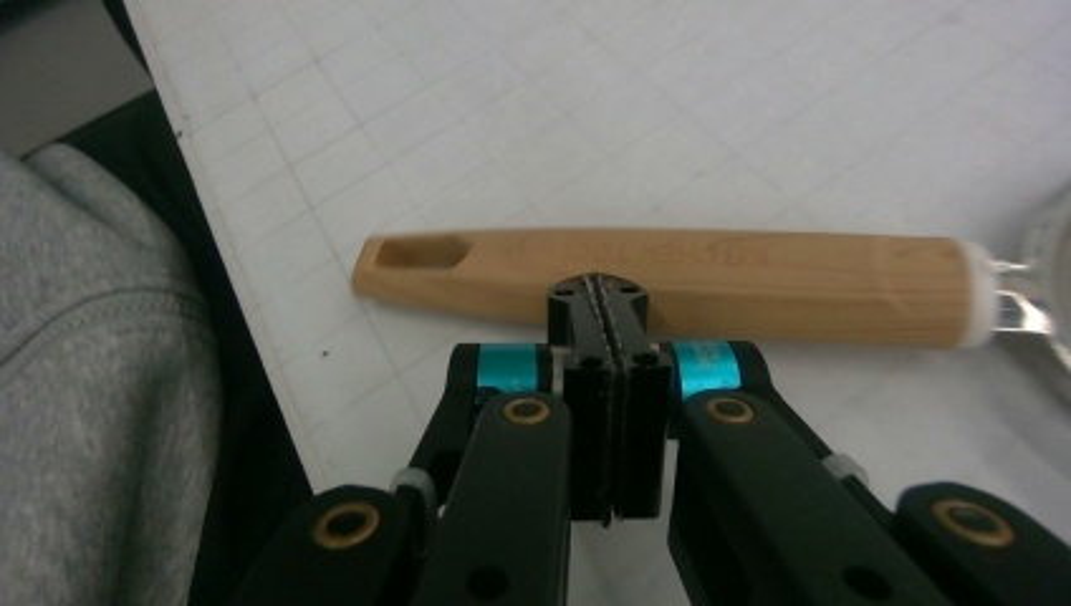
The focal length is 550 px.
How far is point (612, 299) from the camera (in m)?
0.091
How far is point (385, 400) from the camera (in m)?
0.120
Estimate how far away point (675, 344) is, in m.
0.082
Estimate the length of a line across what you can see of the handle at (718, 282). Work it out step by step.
True size ≈ 13.0 cm
Edge pixels: (354, 268), (993, 294)
Size in pixels = √((993 − 354)² + (294 − 268)²) = 640 px
